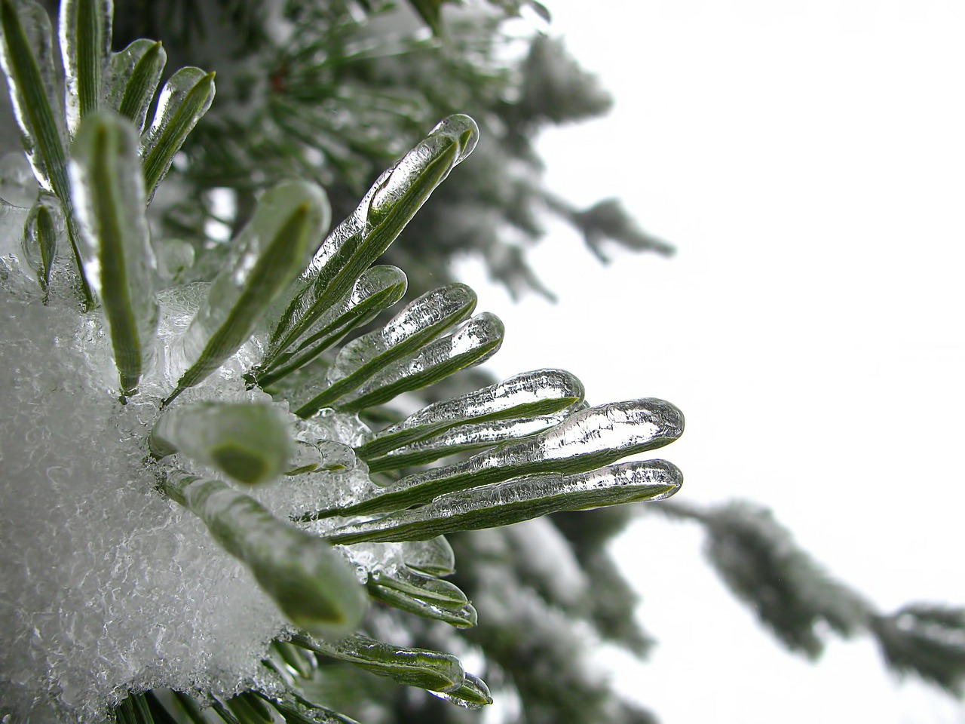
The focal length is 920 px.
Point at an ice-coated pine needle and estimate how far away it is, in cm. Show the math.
Location: (540, 452)
Edges: (317, 513), (682, 415)
Size in the image = √((682 - 317)² + (513 - 415)²) = 378 px
Actual size ≈ 3.2 cm
Depth = focal length · actual size / size in the image = 920 · 3.2 / 378 = 7.8 cm
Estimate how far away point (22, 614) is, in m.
0.076
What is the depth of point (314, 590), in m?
0.063
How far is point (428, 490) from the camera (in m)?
0.081
